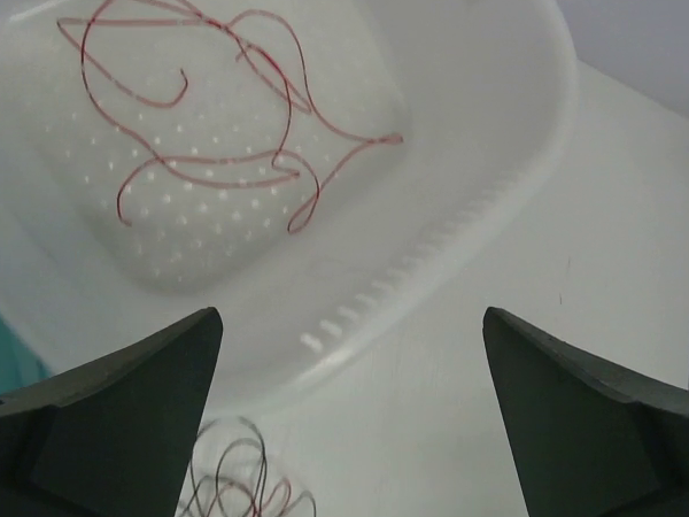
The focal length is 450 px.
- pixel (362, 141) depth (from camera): 0.390 meters
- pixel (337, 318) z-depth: 0.218 meters
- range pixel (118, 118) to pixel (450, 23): 0.252 meters
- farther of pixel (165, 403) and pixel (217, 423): pixel (217, 423)
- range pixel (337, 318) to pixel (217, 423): 0.167 meters
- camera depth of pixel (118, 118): 0.304 meters
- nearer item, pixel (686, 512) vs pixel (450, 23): pixel (686, 512)
